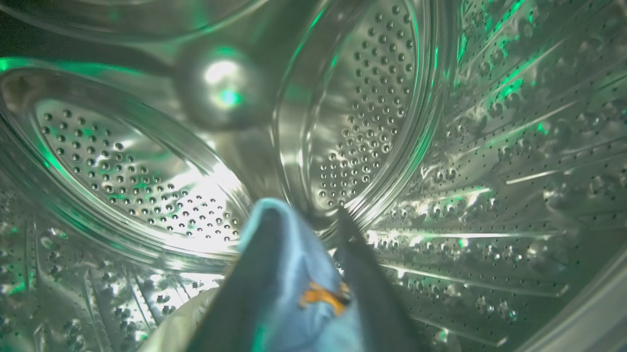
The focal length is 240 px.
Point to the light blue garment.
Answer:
(288, 274)

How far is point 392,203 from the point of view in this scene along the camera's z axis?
0.948 feet
